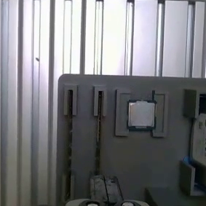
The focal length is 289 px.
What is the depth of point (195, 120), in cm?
35.2
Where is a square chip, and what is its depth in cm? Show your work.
Pixel: (140, 114)
Edge pixels: (141, 128), (142, 100)
Size in pixels = √((142 - 141)² + (128 - 100)²) = 28 px
Physical size ≈ 3.4 cm
Distance = focal length · physical size / size in pixels = 289 · 3.4 / 28 = 35.1 cm
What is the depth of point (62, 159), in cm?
36.8
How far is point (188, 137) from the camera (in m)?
0.369
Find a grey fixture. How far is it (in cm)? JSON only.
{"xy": [159, 157], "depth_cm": 37.0}
